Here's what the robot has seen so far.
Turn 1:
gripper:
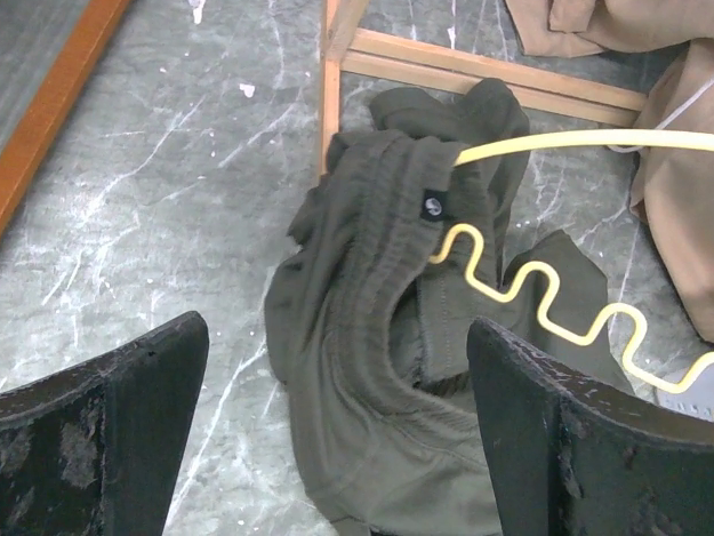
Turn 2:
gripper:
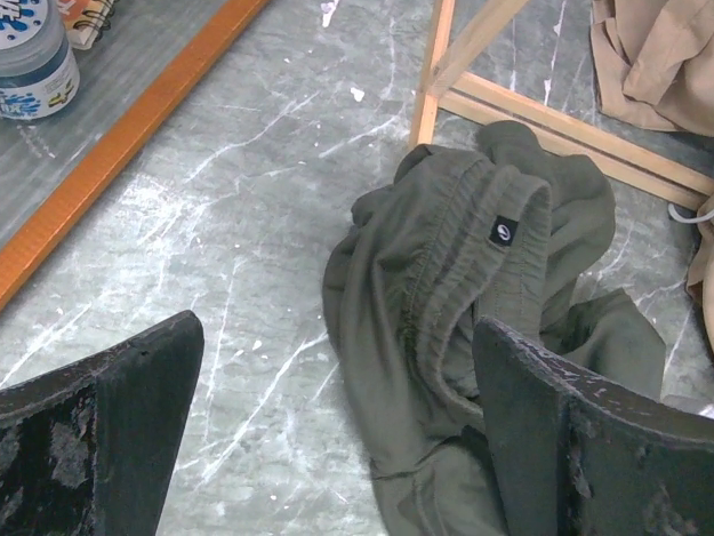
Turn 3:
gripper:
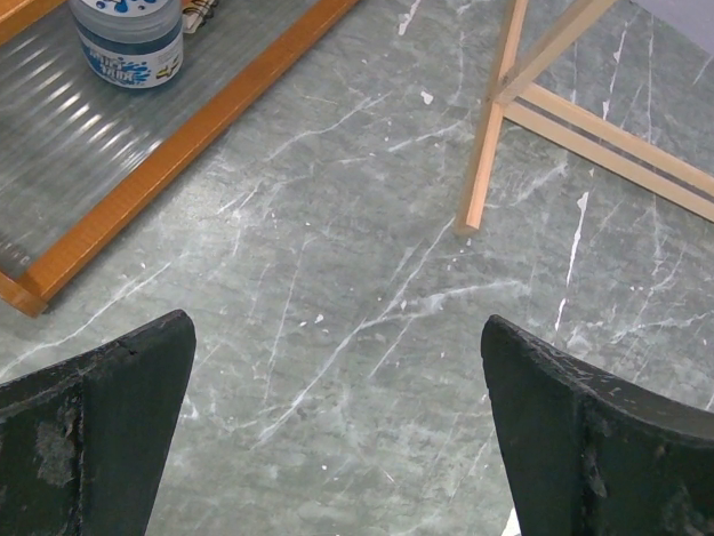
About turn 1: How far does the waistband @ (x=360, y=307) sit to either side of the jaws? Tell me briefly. Roughly 8 millimeters to the right.
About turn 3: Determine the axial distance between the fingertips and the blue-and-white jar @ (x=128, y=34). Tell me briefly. Around 206 millimeters forward.
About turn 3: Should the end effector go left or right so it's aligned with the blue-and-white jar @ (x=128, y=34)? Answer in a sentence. For the blue-and-white jar @ (x=128, y=34), it's left.
